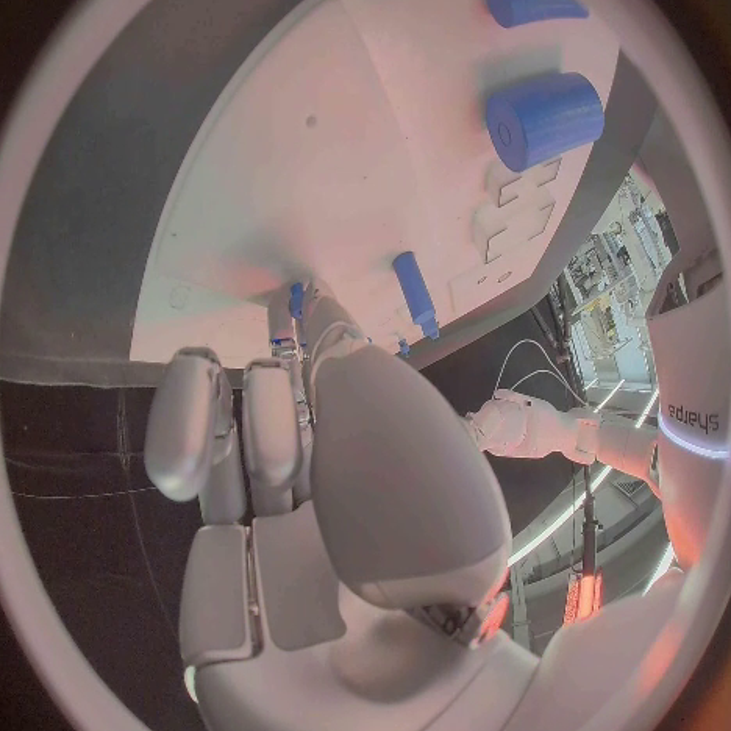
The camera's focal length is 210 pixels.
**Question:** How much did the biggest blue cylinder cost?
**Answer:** The photo can't show that.

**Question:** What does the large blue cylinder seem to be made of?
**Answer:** Probably plastic

**Question:** what is distance of the small blue peg at column 299, row 300 to the camera
**Answer:** 4.8 in.

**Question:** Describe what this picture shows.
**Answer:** A grey robot hand holds a small blue piece at a pale tabletop where other blue cylindrical pieces lie, with a white robot arm and body marked "sharpa" off to the right.

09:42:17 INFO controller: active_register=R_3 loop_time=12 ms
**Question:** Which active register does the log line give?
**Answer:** R_3

**Question:** Please determine how far apart the small blue peg at column 299, row 300 and point column 303, row 156 are.
**Answer:** 2.6 in.

